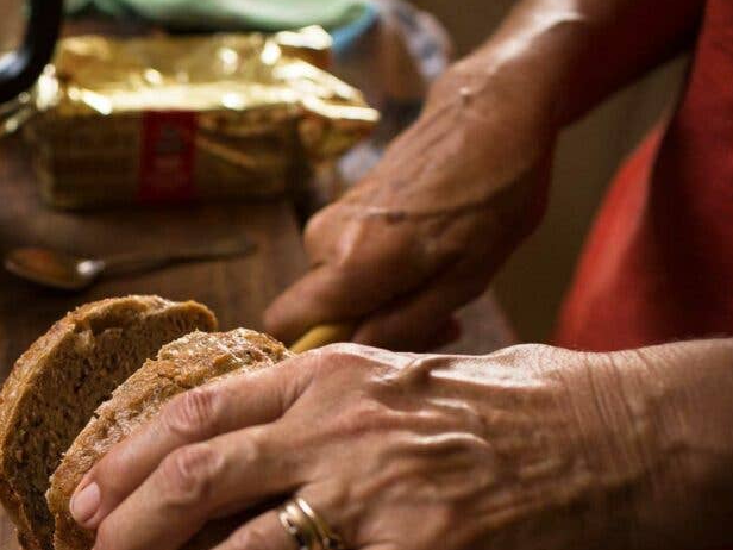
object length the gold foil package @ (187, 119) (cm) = 16.6
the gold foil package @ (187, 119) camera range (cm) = 79.3
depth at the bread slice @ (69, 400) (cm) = 62.0
